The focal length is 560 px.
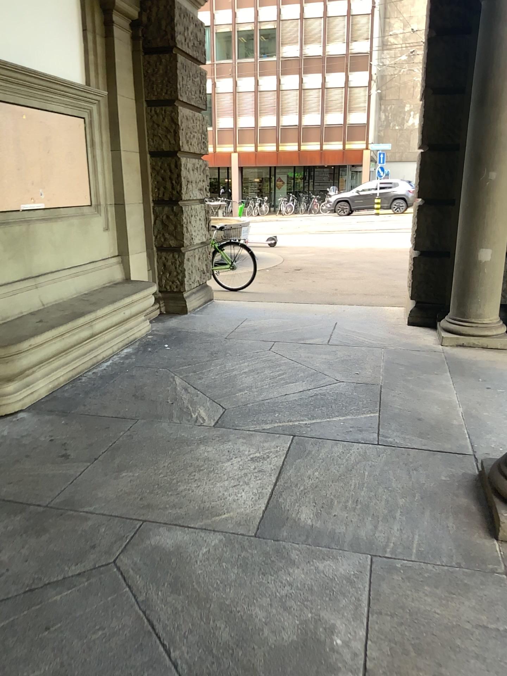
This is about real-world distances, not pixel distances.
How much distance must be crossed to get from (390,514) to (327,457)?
23.2 inches

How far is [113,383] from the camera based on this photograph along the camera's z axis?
4.13m

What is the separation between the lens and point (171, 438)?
3.26 meters

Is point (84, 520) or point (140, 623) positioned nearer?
point (140, 623)

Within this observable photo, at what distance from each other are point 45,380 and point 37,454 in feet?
3.11

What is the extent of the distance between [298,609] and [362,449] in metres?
1.30

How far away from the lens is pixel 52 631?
187 centimetres

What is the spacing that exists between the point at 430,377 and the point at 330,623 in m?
2.66

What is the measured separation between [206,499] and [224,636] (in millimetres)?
834

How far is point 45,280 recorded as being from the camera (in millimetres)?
4445

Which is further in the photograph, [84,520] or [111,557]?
[84,520]

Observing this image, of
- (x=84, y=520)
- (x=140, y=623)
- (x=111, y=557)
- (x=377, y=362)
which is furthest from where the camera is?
(x=377, y=362)

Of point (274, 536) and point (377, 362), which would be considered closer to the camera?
point (274, 536)

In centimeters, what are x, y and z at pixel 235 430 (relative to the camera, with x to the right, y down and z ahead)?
(-10, 60, 336)

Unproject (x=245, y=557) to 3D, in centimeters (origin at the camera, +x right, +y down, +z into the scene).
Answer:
(-3, 90, 224)

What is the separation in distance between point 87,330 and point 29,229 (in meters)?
0.88

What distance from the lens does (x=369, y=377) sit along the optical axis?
4.23 metres

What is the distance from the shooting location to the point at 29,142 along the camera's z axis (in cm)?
427

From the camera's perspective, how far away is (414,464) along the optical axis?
9.70 ft

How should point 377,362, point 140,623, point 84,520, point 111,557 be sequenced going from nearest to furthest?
point 140,623
point 111,557
point 84,520
point 377,362

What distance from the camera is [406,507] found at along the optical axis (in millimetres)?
2572

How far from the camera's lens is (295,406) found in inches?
146

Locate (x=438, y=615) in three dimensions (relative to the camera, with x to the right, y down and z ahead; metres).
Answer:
(0.64, 0.98, 1.94)
